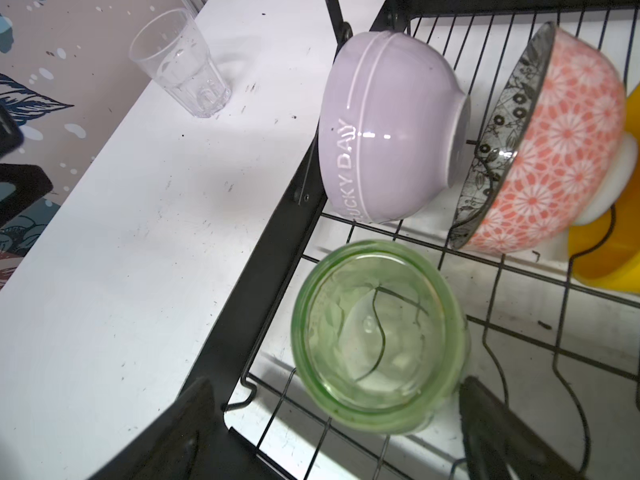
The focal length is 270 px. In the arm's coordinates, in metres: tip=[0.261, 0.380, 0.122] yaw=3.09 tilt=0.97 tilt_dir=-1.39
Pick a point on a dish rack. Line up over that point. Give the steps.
Dish rack: pixel (601, 364)
Where the gripper would land: (334, 390)
Gap right in the image ~ 0.126 m
Gap up in the image ~ 0.009 m
Image right, in the arm's axes = (cos(yaw), sin(yaw)) = (cos(3.09), sin(3.09)) = (-0.999, 0.052)
Image up, in the arm's axes = (-sin(yaw), cos(yaw)) = (-0.052, -0.999)
Move = gap right * image right + gap up * image up = 0.126 * (-0.999, 0.052) + 0.009 * (-0.052, -0.999) = (-0.126, -0.002) m
Target = tip + move = (0.261, 0.380) + (-0.126, -0.002) = (0.135, 0.378) m
Length of the move = sqrt((-0.126)**2 + (-0.002)**2) = 0.126 m
Lined up to begin with (within 0.02 m)? 0.126 >= 0.02, so no
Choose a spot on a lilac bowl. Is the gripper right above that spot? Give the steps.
Lilac bowl: pixel (395, 104)
Where the gripper would land: (334, 390)
Gap right in the image ~ 0.034 m
Gap up in the image ~ 0.118 m
Image right, in the arm's axes = (cos(yaw), sin(yaw)) = (cos(3.09), sin(3.09)) = (-0.999, 0.052)
Image up, in the arm's axes = (-sin(yaw), cos(yaw)) = (-0.052, -0.999)
Move = gap right * image right + gap up * image up = 0.034 * (-0.999, 0.052) + 0.118 * (-0.052, -0.999) = (-0.040, -0.116) m
Target = tip + move = (0.261, 0.380) + (-0.040, -0.116) = (0.221, 0.264) m
Length of the move = sqrt((-0.040)**2 + (-0.116)**2) = 0.123 m
Lined up (within 0.02 m)? 0.123 >= 0.02, so no
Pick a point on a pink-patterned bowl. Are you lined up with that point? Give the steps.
Pink-patterned bowl: pixel (547, 145)
Where the gripper would land: (334, 390)
Gap right in the image ~ 0.089 m
Gap up in the image ~ 0.080 m
Image right, in the arm's axes = (cos(yaw), sin(yaw)) = (cos(3.09), sin(3.09)) = (-0.999, 0.052)
Image up, in the arm's axes = (-sin(yaw), cos(yaw)) = (-0.052, -0.999)
Move = gap right * image right + gap up * image up = 0.089 * (-0.999, 0.052) + 0.080 * (-0.052, -0.999) = (-0.093, -0.075) m
Target = tip + move = (0.261, 0.380) + (-0.093, -0.075) = (0.168, 0.305) m
Length of the move = sqrt((-0.093)**2 + (-0.075)**2) = 0.119 m
Lined up (within 0.02 m)? 0.119 >= 0.02, so no
